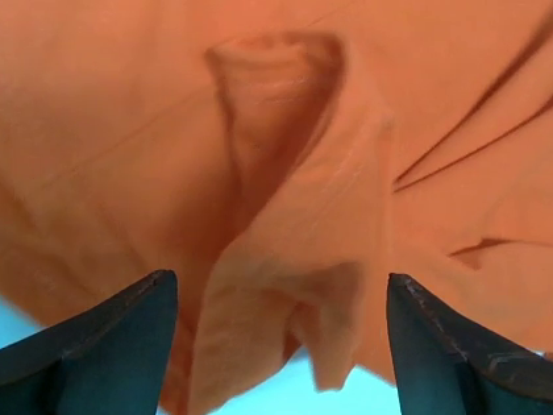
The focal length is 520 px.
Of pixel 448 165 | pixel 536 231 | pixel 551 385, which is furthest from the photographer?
pixel 536 231

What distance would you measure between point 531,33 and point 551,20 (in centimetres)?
1.2

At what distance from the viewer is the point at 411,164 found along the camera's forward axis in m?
0.211

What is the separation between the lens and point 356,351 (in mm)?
200

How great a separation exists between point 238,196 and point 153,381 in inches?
3.39

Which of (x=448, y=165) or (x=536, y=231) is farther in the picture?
(x=536, y=231)

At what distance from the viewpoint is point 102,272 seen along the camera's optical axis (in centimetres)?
18.6

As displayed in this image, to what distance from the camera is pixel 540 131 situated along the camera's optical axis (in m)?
0.214

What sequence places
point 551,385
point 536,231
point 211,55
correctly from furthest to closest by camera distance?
point 536,231, point 211,55, point 551,385

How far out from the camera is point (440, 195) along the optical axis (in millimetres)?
206

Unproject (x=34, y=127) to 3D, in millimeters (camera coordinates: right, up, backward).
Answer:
(-76, 25, -167)

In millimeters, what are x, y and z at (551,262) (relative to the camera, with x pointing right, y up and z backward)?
(137, -28, -251)

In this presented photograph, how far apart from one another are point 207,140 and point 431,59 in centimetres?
9.6

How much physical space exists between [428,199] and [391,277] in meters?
0.074

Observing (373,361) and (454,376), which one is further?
(373,361)

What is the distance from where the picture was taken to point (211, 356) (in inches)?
7.28

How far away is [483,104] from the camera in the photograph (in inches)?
8.39

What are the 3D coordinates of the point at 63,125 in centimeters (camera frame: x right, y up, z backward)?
(-6.8, 2.6, -17.0)

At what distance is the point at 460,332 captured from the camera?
0.095m

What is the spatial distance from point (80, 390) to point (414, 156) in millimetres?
161

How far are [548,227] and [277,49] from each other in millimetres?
178

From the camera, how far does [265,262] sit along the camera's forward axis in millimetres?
161
